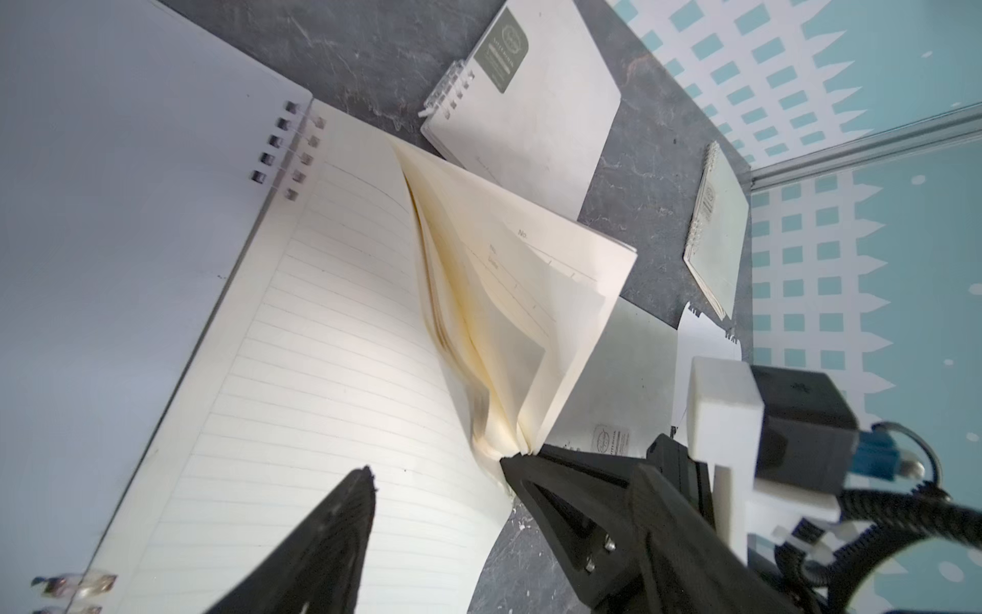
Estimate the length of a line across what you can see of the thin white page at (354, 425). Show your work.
Physical size ≈ 21.1 cm
Endpoints: (199, 350), (509, 500)
Size in pixels = √((509 − 199)² + (500 − 350)²) = 344 px
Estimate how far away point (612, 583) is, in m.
0.168
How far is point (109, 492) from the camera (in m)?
0.136
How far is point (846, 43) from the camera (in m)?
0.427
